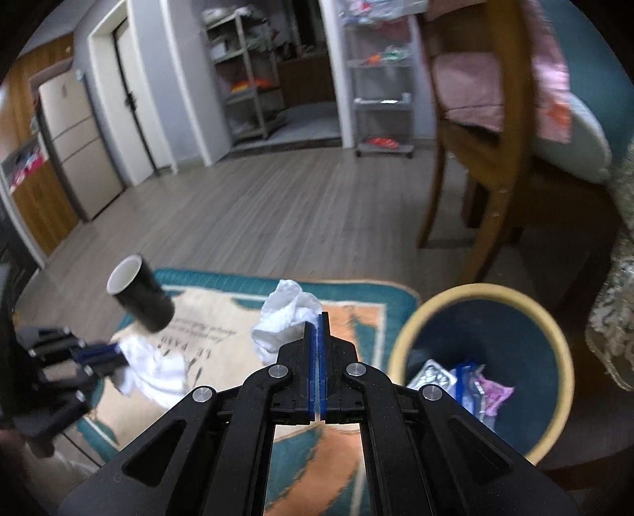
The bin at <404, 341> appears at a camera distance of 254 mm.
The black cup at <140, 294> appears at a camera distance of 304 mm.
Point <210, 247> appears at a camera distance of 905 mm.
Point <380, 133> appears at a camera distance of 1321 mm.
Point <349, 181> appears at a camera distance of 1106 mm.
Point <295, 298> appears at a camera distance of 143 mm.
